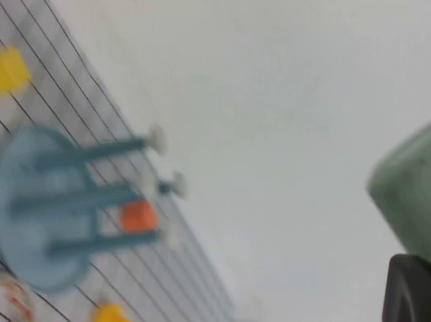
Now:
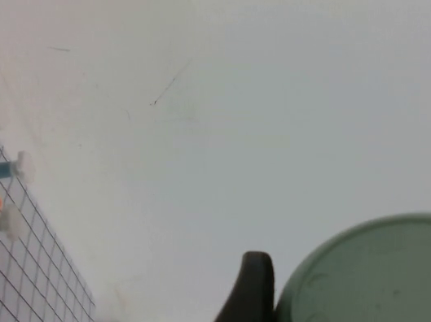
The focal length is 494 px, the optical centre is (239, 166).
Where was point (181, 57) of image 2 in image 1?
[317, 69]
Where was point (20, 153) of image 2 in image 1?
[177, 174]
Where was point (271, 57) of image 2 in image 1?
[412, 56]
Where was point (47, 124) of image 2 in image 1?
[199, 147]
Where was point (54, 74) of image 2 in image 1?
[203, 101]
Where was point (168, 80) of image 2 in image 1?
[306, 93]
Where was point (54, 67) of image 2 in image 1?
[202, 94]
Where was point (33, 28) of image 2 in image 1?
[183, 62]
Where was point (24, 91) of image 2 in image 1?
[178, 119]
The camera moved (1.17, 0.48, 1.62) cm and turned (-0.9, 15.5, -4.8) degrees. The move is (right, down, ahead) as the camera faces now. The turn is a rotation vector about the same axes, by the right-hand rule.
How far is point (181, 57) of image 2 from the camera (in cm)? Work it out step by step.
Same point in image 1: (317, 69)
Lens distortion: small
With the camera's turn undone = (317, 69) rotated by (0.9, -15.5, 4.8) degrees = (191, 63)
Disparity in x = 191 - 181 = 10 px
Pixels from centre = 191 - 239 = -48 px
Depth = (focal length · move right - pixels from centre · move ahead) / disparity = (494 · 1.17 - (-48) · 1.62) / 10 = (577.98 - (-77.76)) / 10 = 655.74 / 10 = 65.6 cm
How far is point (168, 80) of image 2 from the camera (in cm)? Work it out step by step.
Same point in image 1: (306, 93)
Lens distortion: small
With the camera's turn undone = (306, 93) rotated by (0.9, -15.5, 4.8) degrees = (178, 85)
Disparity in x = 178 - 168 = 10 px
Pixels from centre = 178 - 239 = -61 px
Depth = (focal length · move right - pixels from centre · move ahead) / disparity = (494 · 1.17 - (-61) · 1.62) / 10 = (577.98 - (-98.82)) / 10 = 676.8 / 10 = 67.7 cm
